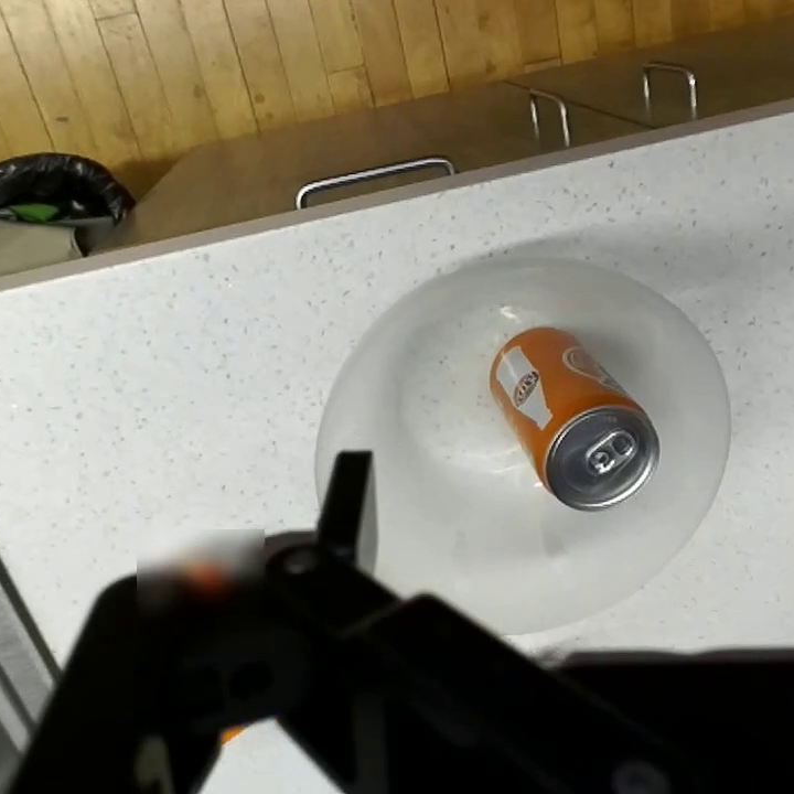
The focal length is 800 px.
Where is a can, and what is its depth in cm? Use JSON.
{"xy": [582, 426], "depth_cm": 35.2}
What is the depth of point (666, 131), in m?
0.43
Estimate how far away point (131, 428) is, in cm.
43.5
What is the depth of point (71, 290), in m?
0.40
